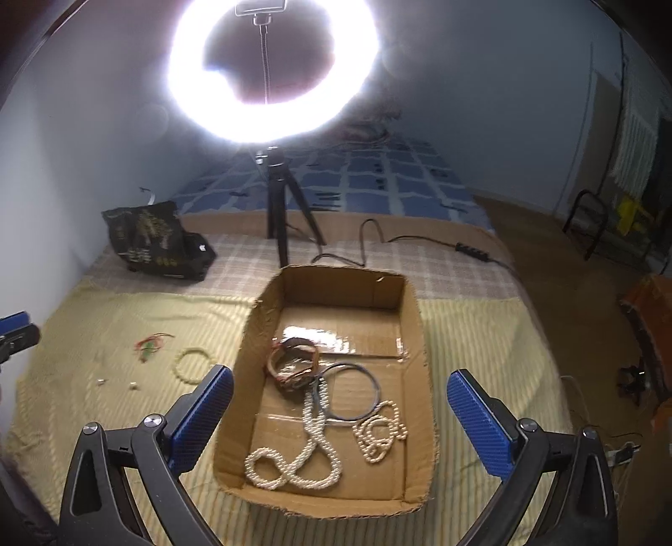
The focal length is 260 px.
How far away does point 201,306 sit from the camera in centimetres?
35.5

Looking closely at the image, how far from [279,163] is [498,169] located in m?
1.685

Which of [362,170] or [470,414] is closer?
[470,414]

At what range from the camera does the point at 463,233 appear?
51.2cm

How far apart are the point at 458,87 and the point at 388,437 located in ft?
5.594

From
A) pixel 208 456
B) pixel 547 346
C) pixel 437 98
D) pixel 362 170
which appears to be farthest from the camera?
pixel 437 98

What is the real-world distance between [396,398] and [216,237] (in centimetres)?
45.7

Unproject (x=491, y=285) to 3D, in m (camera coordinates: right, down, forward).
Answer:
(0.265, -0.011, 0.393)

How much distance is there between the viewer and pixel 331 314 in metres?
0.343

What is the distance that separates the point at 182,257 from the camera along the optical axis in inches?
14.10

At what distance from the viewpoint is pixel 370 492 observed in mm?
188

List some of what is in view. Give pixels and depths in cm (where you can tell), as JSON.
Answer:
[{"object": "cardboard box", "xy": [414, 336], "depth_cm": 27.1}, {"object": "thin dark bangle", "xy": [350, 390]}, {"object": "long pearl strand", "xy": [313, 445]}, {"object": "brown leather bracelet", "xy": [293, 363]}]

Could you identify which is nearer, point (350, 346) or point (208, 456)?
point (208, 456)

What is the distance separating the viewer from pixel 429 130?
1288mm

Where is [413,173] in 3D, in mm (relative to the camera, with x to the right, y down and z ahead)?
(267, -423, 825)

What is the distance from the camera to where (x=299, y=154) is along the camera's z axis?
36.90 inches

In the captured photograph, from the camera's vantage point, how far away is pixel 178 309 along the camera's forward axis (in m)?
0.349

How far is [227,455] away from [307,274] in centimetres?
23.0
